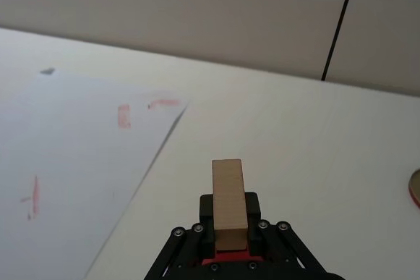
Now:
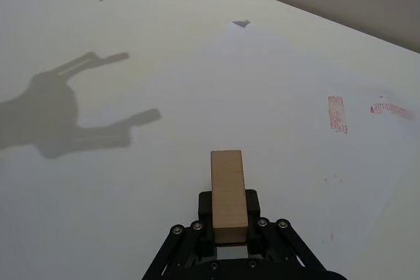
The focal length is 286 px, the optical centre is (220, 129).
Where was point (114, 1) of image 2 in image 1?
out of view
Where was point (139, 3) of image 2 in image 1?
out of view
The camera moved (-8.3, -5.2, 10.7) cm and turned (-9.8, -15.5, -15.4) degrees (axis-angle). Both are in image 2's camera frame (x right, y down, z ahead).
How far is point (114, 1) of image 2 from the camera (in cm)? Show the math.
Same point in image 1: out of view, so can't triangulate
Depth by eye ≈ 29.5 cm
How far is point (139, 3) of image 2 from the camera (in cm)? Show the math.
Same point in image 1: out of view, so can't triangulate
Depth by eye ≈ 29.2 cm
